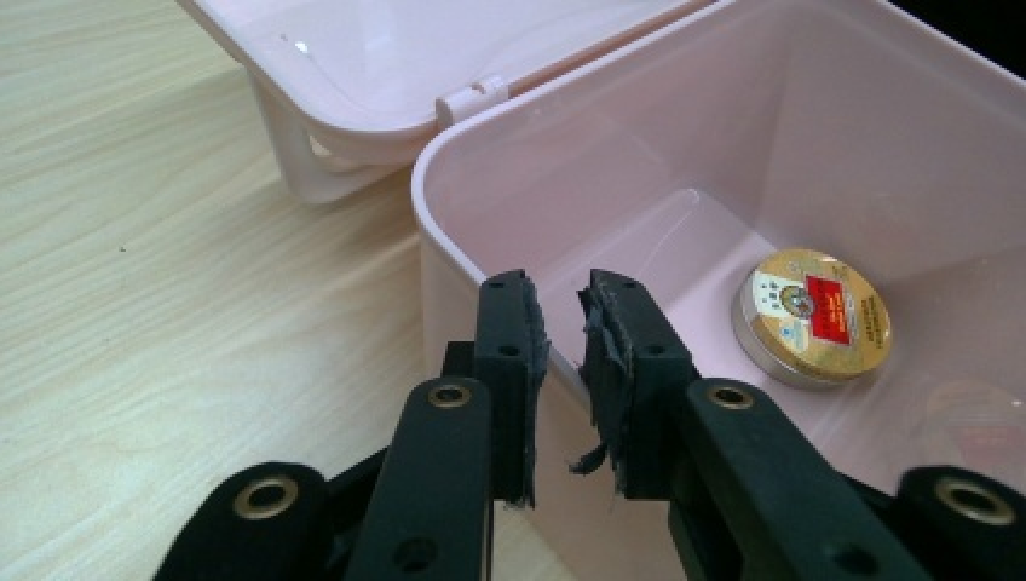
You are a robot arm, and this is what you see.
Prompt: Pulling the box at (792, 124) to centre it in the picture: is the leading edge its left or right side? Return JSON.
Response: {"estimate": "left"}

Prompt: Between saying the round tin at (809, 318) is on the photo's right and saying it is on the photo's left, which is accurate, the first or the second? Return JSON.
Response: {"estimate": "the first"}

